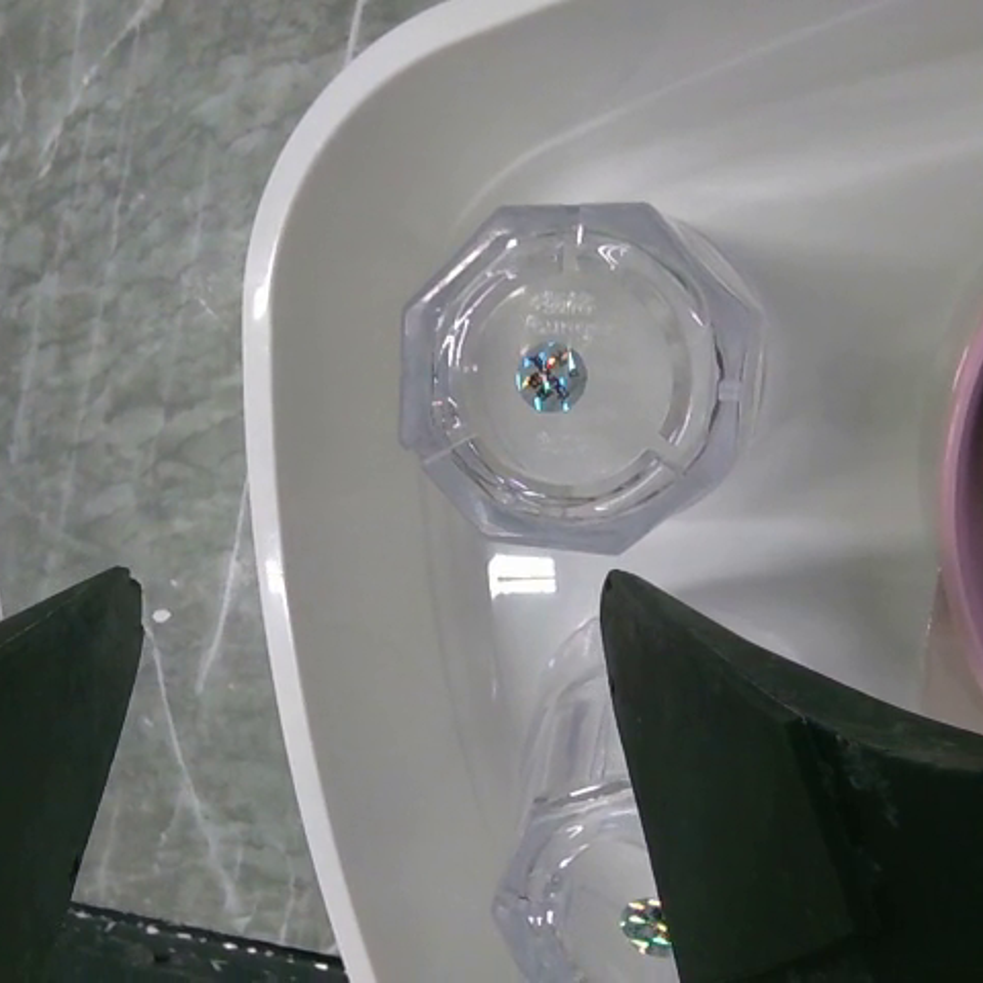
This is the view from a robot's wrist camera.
Question: How far am I from the white tray at (848, 144), measured at the fingertips? (in centimeters)
Answer: About 16.1 cm from the white tray at (848, 144).

